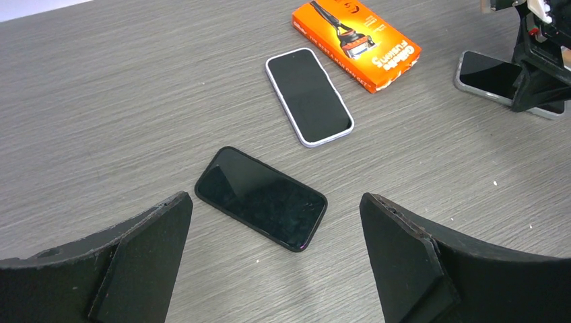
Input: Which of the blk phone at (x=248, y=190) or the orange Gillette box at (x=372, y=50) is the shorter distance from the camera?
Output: The blk phone.
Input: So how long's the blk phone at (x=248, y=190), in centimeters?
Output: About 15.0 centimeters.
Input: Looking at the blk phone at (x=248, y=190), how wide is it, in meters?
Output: About 0.076 meters.
